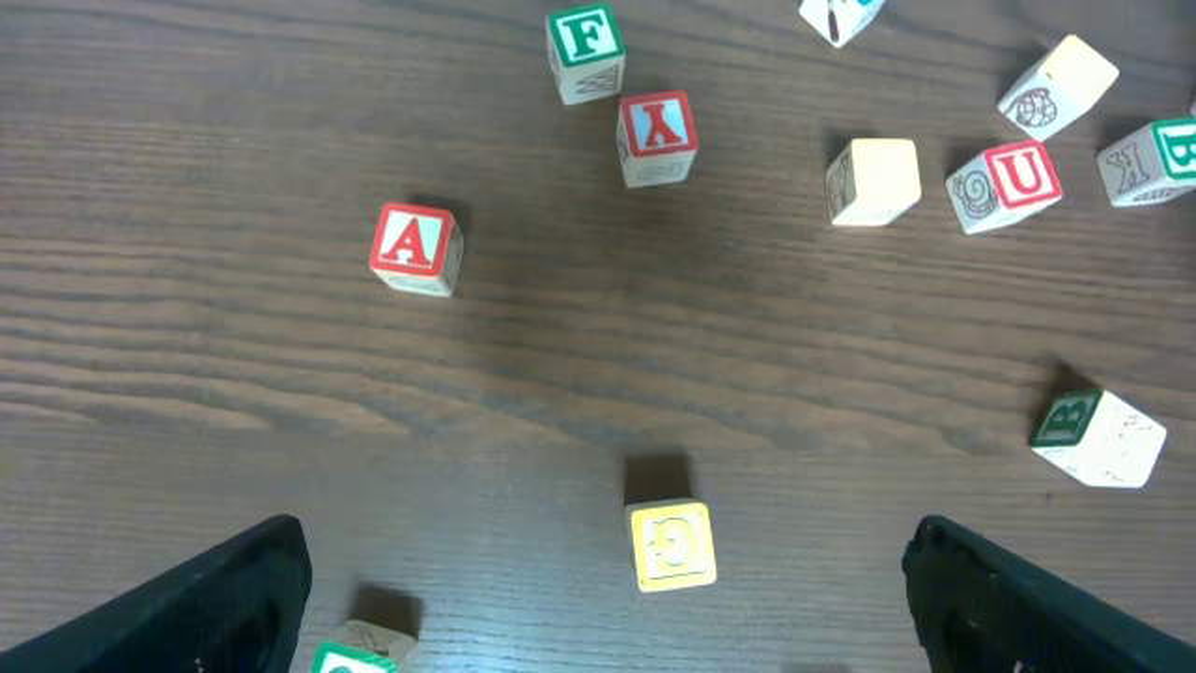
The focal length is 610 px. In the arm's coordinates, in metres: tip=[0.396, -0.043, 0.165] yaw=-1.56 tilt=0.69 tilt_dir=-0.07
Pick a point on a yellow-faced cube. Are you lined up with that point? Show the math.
Yellow-faced cube: pixel (666, 524)
Spot straight below the gripper: (571, 506)
Gap right in the image ≈ 0.036 m
Gap up in the image ≈ -0.005 m
Image right, in the arm's axes = (cos(yaw), sin(yaw)) = (cos(-1.56), sin(-1.56)) = (0.011, -1.000)
Image up, in the arm's axes = (-sin(yaw), cos(yaw)) = (1.000, 0.011)
Move = gap right × image right + gap up × image up = 0.036 × (0.011, -1.000) + (-0.005) × (1.000, 0.011) = (-0.005, -0.036) m
New position = tip + move = (0.396, -0.043) + (-0.005, -0.036) = (0.391, -0.079) m
Length of the move = √((-0.005)² + (-0.036)²) = 0.036 m
Lined up (within 0.02 m)? 0.036 ≥ 0.02, so no
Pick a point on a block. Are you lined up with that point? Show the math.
Block: pixel (1097, 438)
Spot straight below the gripper: (571, 506)
Gap right in the image ≈ 0.216 m
Gap up in the image ≈ 0.029 m
Image right, in the arm's axes = (cos(yaw), sin(yaw)) = (cos(-1.56), sin(-1.56)) = (0.011, -1.000)
Image up, in the arm's axes = (-sin(yaw), cos(yaw)) = (1.000, 0.011)
Move = gap right × image right + gap up × image up = 0.216 × (0.011, -1.000) + 0.029 × (1.000, 0.011) = (0.031, -0.216) m
New position = tip + move = (0.396, -0.043) + (0.031, -0.216) = (0.427, -0.259) m
Length of the move = √(0.031² + (-0.216)²) = 0.218 m
Lined up (within 0.02 m)? 0.218 ≥ 0.02, so no
